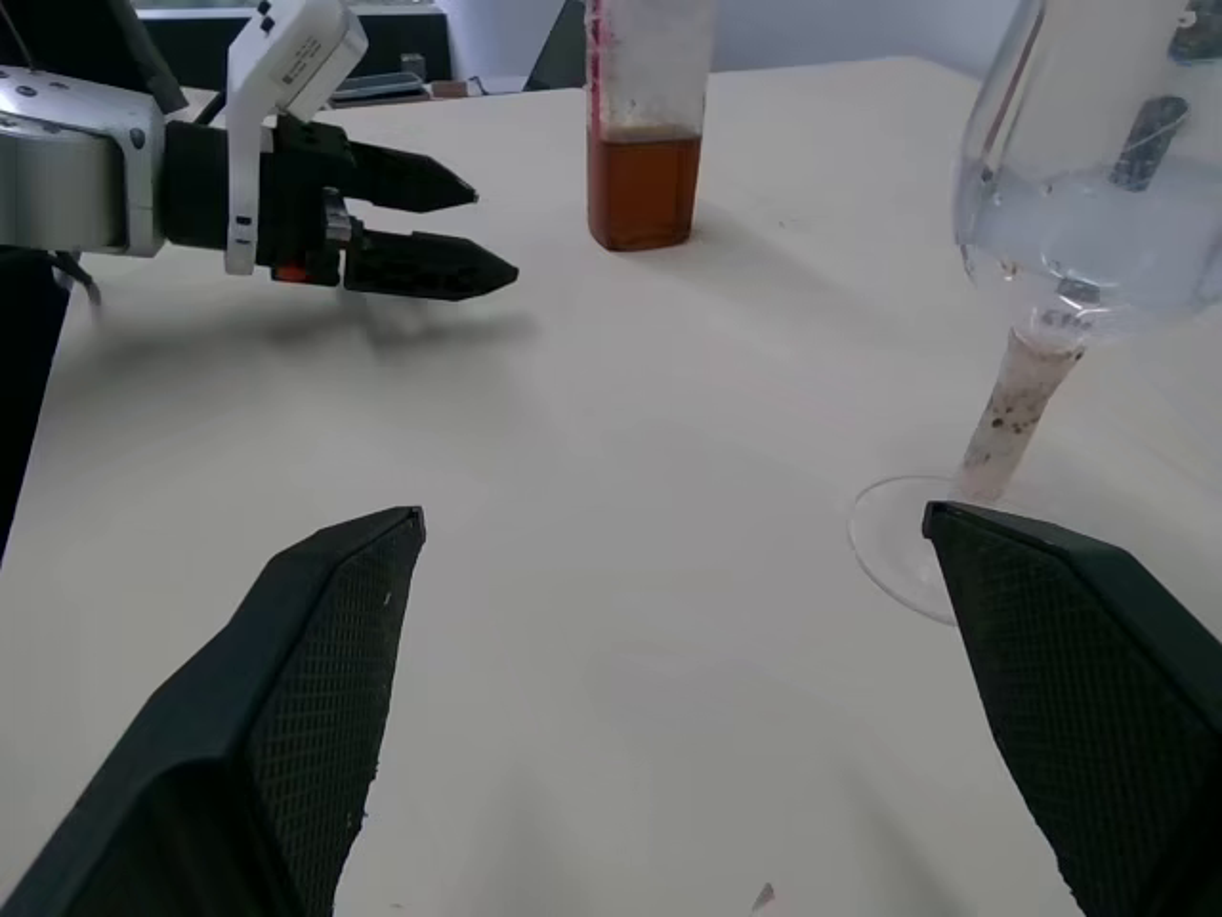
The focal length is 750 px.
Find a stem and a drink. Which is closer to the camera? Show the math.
Stem: at (1033, 373), depth ≈ 19.6 cm
Drink: at (642, 176), depth ≈ 40.6 cm
Compare the depths: 19.6 < 40.6
Closer: stem
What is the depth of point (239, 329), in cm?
36.3
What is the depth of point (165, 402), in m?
0.318
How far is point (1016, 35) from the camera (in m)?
0.162
